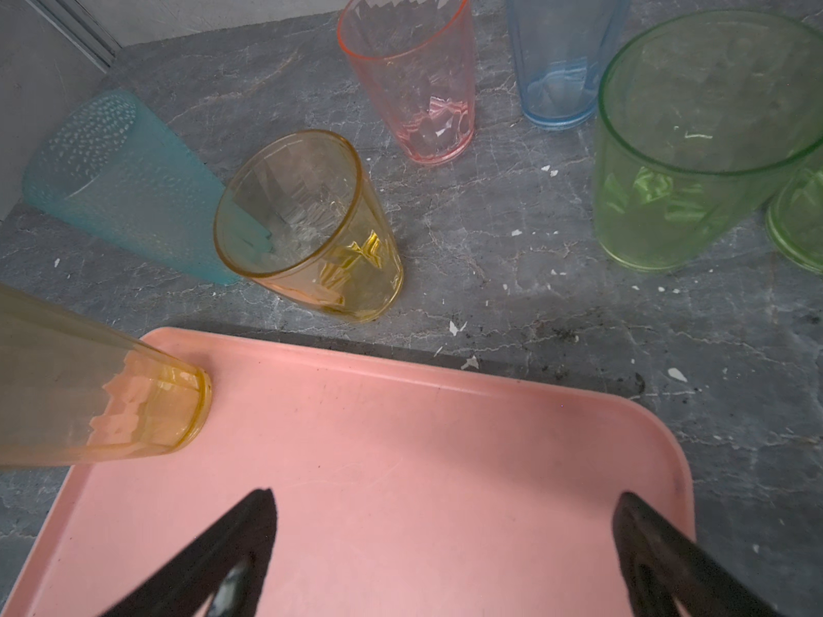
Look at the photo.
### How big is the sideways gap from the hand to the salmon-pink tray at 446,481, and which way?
0.3 cm to the right

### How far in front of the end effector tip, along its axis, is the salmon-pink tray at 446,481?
Approximately 6.8 cm

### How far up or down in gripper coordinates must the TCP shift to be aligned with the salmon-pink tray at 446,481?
7.7 cm down

